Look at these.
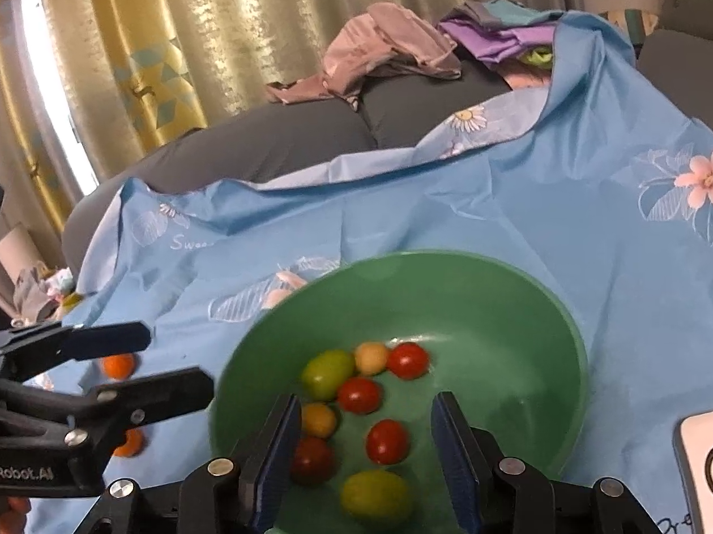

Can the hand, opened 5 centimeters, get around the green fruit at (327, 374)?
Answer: Yes.
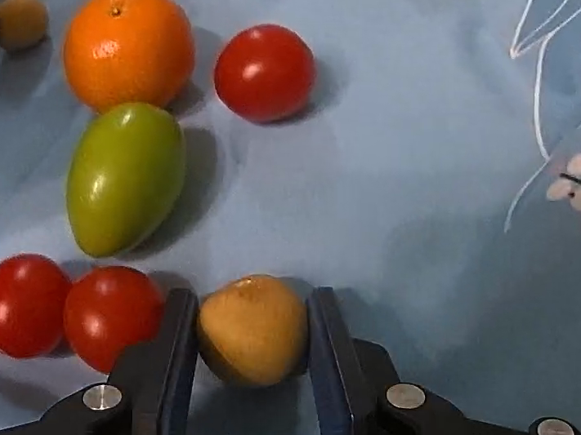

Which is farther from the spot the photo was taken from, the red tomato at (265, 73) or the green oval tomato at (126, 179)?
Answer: The red tomato.
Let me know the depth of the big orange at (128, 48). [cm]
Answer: 15.0 centimeters.
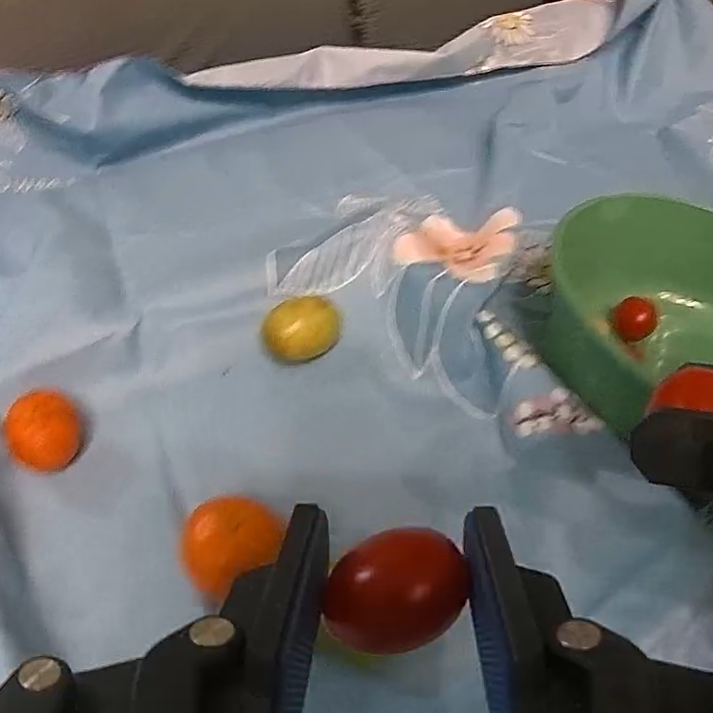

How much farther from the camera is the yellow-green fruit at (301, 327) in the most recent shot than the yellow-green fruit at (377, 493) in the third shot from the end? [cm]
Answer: 14.6 centimeters.
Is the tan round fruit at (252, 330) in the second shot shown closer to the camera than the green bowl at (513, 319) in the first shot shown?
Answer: Yes.
